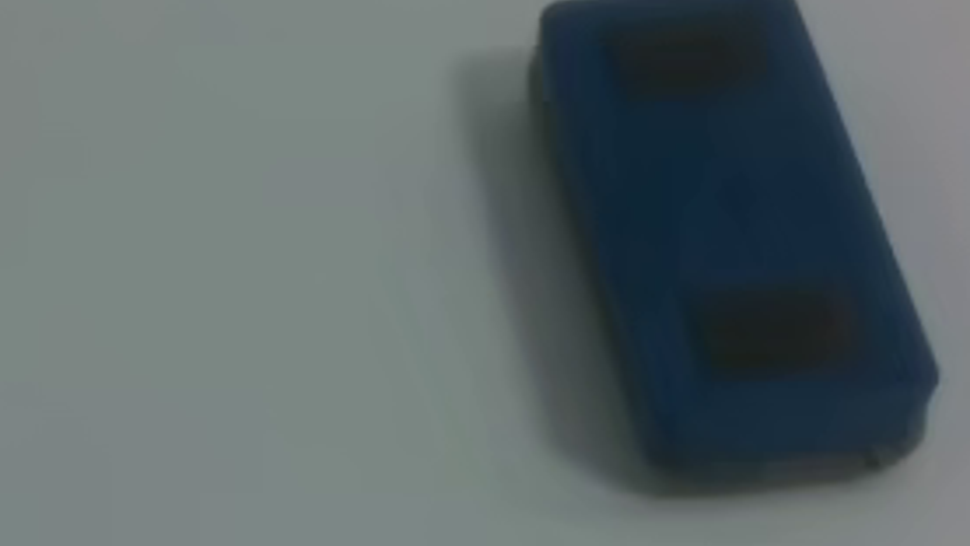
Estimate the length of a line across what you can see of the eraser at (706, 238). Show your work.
Real span ≈ 5.9 cm
Edges: (587, 277), (867, 186)
Span in pixels = √((867 − 587)² + (277 − 186)²) = 294 px
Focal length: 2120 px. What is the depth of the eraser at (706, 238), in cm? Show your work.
Depth = focal length × real span ÷ span in pixels = 2120 × 5.9 ÷ 294 = 42.5 cm
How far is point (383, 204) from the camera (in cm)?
47.5
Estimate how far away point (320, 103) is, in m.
0.487
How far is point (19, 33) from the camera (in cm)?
49.7
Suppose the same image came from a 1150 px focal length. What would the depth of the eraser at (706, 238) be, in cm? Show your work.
Depth = focal length × real span ÷ span in pixels = 1150 × 5.9 ÷ 294 = 23.1 cm
